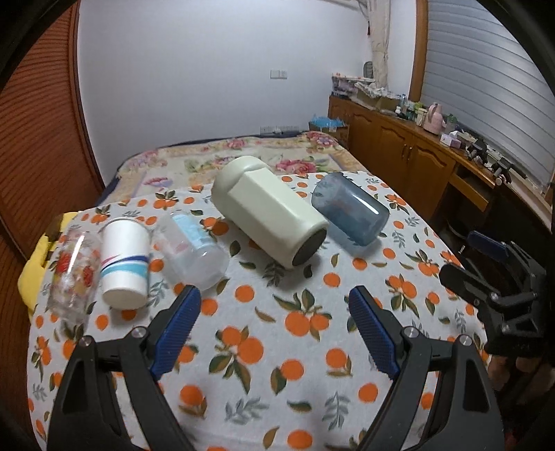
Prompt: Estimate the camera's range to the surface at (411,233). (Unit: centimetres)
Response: 31.0

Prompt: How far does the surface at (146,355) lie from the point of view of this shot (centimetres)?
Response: 5.9

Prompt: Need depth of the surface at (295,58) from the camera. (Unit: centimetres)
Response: 160.3

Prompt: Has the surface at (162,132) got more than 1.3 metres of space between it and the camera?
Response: Yes

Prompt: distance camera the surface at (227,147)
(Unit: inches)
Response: 47.5

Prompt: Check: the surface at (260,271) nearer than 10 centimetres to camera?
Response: No

